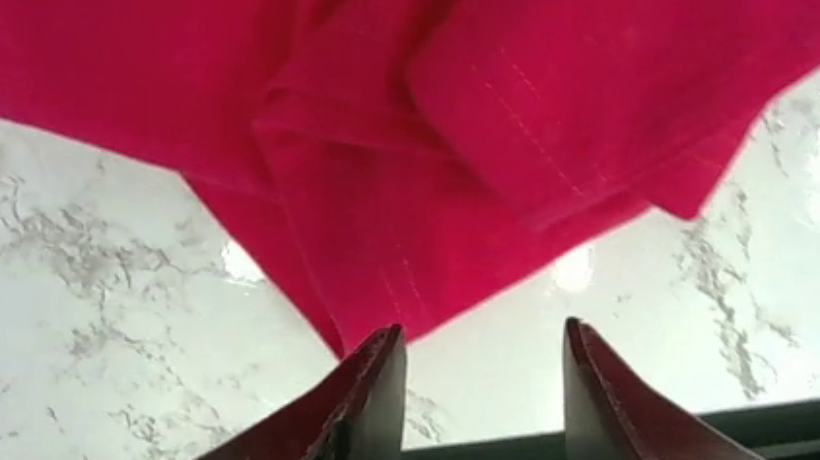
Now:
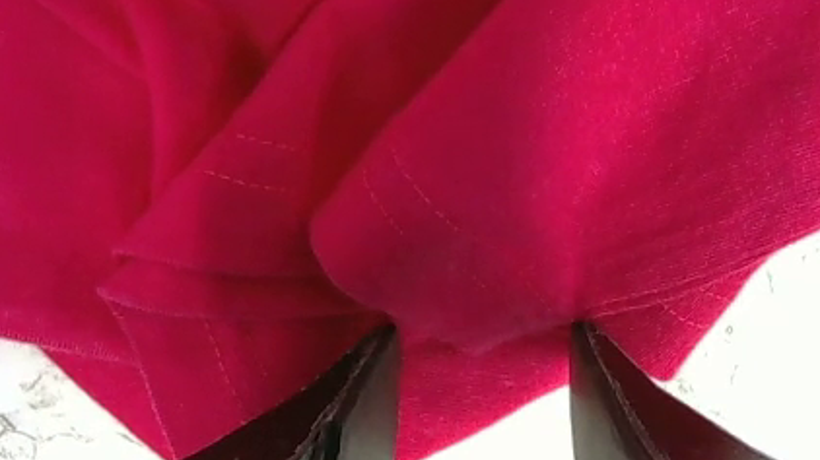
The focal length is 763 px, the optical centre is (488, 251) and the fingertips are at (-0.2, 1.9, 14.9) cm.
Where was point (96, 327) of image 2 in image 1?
[244, 163]
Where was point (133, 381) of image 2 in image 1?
[270, 213]
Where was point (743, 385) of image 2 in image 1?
[752, 217]
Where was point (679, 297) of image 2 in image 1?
[700, 144]
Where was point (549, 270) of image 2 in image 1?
[598, 130]
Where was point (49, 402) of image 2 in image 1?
[195, 240]
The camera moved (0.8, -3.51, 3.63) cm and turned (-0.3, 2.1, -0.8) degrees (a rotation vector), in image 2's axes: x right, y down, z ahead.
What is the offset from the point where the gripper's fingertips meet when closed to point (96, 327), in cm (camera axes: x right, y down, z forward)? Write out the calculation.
Match in image 1: (244, 163)
Lens distortion: small
Without the rotation = (244, 163) rotated by (0.3, -2.1, 0.8) degrees = (214, 154)
Parallax in y = 154 - 327 = -173 px
Pixels from centre = 154 - 251 = -97 px
Depth = (focal length × move down - pixels from centre × move ahead) / parallax = (763 × (-3.51) - (-97) × 3.63) / (-173) = (-2678.13 - (-352.11)) / (-173) = -2326.02 / (-173) = 13.4 cm
Right of the camera = (x - centre x) × depth / focal length = (96 - 488) × 13.4 / 763 = -6.9 cm
Down from the camera = (y - centre y) × depth / focal length = (327 - 251) × 13.4 / 763 = 1.3 cm
From the fingertips = (right, down, depth) - fingertips = (-6.9, 1.3, 13.4) - (-0.2, 1.9, 14.9) = (-6.7, -0.6, -1.5) cm
Would closing now pinch that exact spot? no
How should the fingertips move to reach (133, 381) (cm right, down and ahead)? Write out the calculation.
Match in image 1: (270, 213)
Lens distortion: small
Without the rotation = (270, 213) rotated by (0.3, -2.1, 0.8) degrees = (240, 205)
Parallax in y = 205 - 381 = -176 px
Pixels from centre = 205 - 251 = -46 px
Depth = (focal length × move down - pixels from centre × move ahead) / parallax = (763 × (-3.51) - (-46) × 3.63) / (-176) = (-2678.13 - (-166.98)) / (-176) = -2511.15 / (-176) = 14.3 cm
Right of the camera = (x - centre x) × depth / focal length = (133 - 488) × 14.3 / 763 = -6.7 cm
Down from the camera = (y - centre y) × depth / focal length = (381 - 251) × 14.3 / 763 = 2.4 cm
From the fingertips = (right, down, depth) - fingertips = (-6.7, 2.4, 14.3) - (-0.2, 1.9, 14.9) = (-6.5, 0.5, -0.6) cm
Would closing now pinch that exact spot? no
